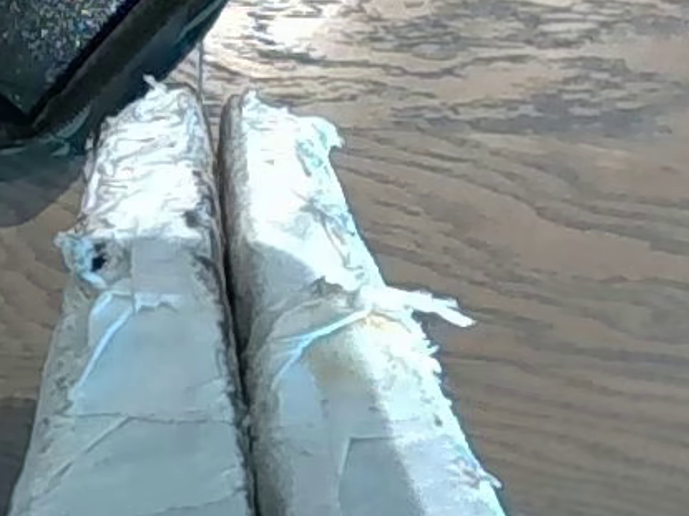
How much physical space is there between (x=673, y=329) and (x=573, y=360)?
58 millimetres

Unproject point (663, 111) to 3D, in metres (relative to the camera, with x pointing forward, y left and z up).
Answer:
(0.632, -0.170, 0.081)

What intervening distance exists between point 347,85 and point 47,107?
21.0 centimetres

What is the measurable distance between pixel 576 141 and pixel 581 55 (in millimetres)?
48

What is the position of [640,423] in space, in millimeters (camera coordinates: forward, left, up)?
(644, -158, -91)

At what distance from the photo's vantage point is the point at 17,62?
1.421ft

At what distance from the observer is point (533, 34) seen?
61.5 centimetres

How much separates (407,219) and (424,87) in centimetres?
7.4

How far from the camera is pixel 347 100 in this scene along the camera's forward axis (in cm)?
60.0

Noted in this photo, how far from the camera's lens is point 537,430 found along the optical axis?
633mm

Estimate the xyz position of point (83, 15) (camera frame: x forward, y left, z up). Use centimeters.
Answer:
(43.4, 11.0, 10.2)

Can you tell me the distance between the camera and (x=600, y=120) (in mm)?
626

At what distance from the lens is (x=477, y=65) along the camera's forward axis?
2.004 ft

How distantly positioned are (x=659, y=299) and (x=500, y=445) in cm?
12.0

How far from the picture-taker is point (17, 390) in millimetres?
578

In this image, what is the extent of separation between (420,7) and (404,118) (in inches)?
2.44

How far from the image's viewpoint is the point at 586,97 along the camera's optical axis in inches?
24.54

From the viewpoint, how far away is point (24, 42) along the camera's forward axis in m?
0.43
